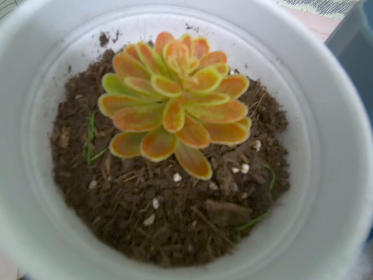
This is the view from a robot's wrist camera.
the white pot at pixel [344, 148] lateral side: Right.
